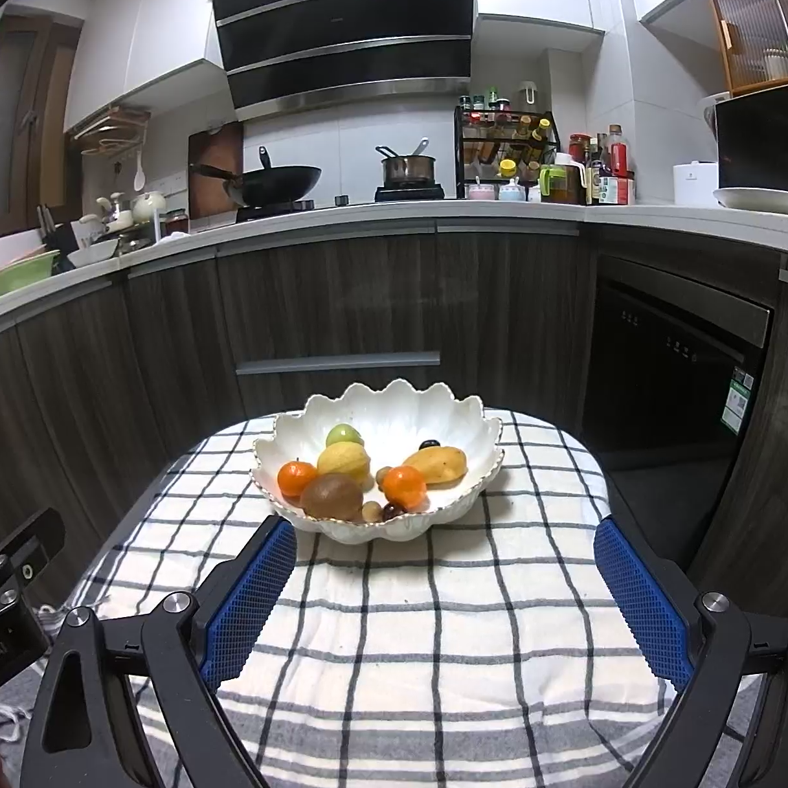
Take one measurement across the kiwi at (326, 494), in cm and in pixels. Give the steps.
Real size ≈ 6.1 cm
Edges: (302, 493), (363, 498)
Size in the image = √((363 − 302)² + (498 − 493)²) = 61 px
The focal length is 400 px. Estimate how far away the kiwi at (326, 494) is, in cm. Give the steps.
Distance = focal length × real size ÷ size in the image = 400 × 6.1 ÷ 61 = 40.0 cm
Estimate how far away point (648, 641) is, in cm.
7.0
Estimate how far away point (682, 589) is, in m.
0.070
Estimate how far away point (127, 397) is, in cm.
95.1
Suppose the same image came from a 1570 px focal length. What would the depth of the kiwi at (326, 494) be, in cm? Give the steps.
Distance = focal length × real size ÷ size in the image = 1570 × 6.1 ÷ 61 = 157.0 cm
